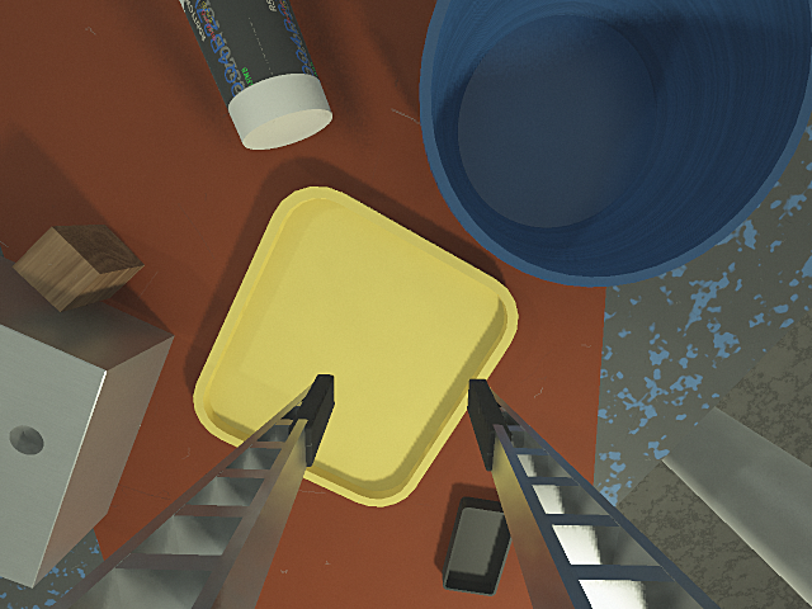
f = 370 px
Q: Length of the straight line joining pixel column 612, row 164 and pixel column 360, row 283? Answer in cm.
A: 15.1 cm
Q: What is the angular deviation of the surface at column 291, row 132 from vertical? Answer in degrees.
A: 0°
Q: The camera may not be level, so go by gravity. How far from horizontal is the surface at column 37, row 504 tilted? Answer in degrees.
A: 0°
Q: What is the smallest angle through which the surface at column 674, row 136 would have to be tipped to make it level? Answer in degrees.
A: 63°
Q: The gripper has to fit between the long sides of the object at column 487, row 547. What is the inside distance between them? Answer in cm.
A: 3.5 cm
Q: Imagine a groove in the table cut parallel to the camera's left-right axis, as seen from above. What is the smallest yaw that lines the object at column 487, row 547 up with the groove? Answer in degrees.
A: 80°
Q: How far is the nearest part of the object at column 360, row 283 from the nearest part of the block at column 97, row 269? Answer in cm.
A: 5.7 cm
